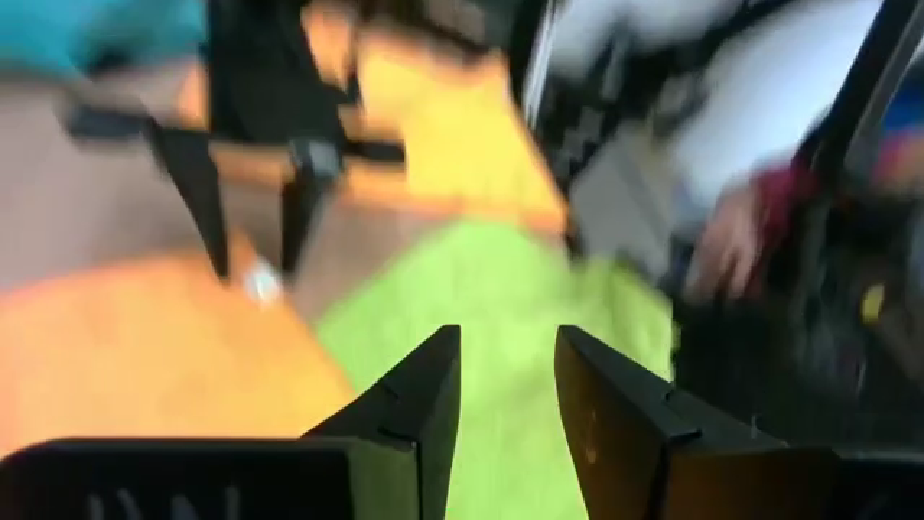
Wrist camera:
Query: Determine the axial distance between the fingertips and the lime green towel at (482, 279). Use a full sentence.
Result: The approach depth from the fingertips to the lime green towel at (482, 279) is about 0.279 m.
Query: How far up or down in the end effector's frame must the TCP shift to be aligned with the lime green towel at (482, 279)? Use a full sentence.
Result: The up/down offset of the lime green towel at (482, 279) from the tool axis, in the gripper's frame, is 0.094 m down.
